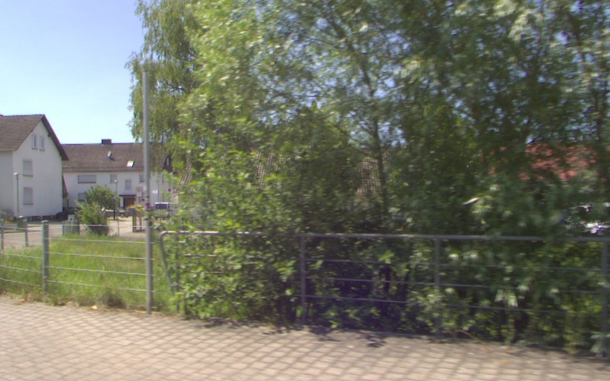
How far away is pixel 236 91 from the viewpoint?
625 cm

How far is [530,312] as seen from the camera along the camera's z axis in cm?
555

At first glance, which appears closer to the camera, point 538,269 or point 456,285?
point 538,269

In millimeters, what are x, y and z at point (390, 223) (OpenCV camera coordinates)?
(1001, 383, 6804)

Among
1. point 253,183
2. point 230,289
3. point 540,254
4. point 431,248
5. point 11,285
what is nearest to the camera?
point 540,254

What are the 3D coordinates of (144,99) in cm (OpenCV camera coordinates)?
(-755, -412, 2589)

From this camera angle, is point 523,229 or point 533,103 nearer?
point 533,103

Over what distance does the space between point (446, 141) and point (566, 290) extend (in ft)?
6.82

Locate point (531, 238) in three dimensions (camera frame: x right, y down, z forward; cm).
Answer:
(223, 46, 580)

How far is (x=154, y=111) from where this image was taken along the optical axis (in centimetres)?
2476

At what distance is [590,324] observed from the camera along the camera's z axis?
5.64 meters

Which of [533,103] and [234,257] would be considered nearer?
[533,103]

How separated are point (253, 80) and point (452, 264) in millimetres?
2894

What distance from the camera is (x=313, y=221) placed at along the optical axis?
6544 mm

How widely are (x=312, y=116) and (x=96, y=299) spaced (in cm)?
374

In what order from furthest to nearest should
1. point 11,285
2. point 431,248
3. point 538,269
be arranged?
point 11,285 > point 431,248 > point 538,269

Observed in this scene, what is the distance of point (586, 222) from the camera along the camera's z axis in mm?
6081

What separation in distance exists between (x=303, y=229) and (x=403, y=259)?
3.90 ft

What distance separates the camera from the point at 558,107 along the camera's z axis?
6165mm

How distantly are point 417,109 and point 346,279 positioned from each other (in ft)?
6.86

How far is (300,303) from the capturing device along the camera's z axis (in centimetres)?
659

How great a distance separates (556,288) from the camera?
529 cm

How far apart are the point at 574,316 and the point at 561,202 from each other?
3.36 feet
